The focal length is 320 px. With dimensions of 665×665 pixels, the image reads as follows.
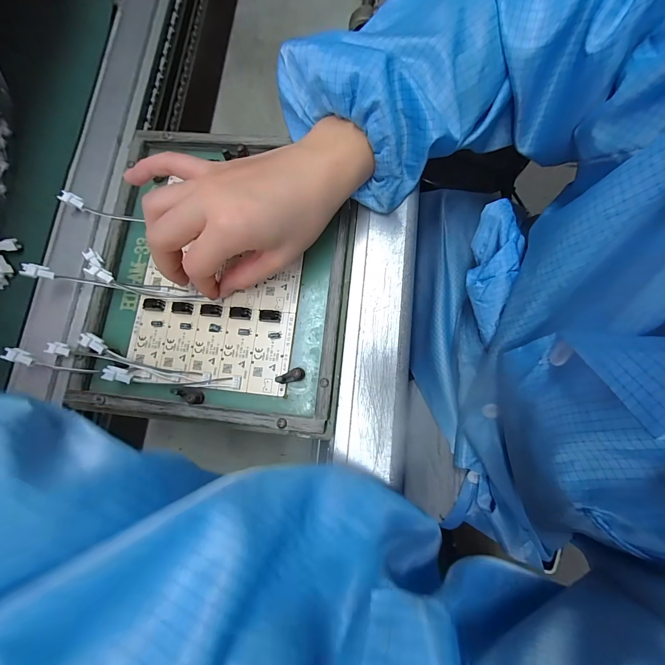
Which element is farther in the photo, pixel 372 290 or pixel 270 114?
pixel 270 114

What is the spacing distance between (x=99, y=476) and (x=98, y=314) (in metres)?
0.172

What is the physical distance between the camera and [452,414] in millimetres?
407

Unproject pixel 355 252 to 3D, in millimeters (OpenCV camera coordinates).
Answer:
(18, -65, 257)

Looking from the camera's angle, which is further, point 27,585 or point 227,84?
point 227,84

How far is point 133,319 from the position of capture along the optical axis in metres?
0.260

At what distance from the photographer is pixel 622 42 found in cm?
19.1

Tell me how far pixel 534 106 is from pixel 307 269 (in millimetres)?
218

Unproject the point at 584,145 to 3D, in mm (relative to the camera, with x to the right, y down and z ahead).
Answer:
(185, -137, 232)

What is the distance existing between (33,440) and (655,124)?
1.196ft

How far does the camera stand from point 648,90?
0.187m

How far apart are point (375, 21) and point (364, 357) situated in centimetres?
29.1

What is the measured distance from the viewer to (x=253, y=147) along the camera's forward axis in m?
0.277

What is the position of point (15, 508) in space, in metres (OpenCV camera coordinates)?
(-0.104, 0.058, 0.104)

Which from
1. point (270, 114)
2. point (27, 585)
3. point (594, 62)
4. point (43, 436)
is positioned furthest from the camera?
point (270, 114)

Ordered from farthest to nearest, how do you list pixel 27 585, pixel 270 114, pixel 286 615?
pixel 270 114 > pixel 286 615 > pixel 27 585

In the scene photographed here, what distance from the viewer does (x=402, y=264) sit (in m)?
0.244

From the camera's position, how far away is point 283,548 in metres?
0.157

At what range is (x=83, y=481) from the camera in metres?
0.121

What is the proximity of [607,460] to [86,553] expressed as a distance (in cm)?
24.8

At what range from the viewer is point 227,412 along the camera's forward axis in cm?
23.2

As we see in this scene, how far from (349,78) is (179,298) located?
19.3 cm
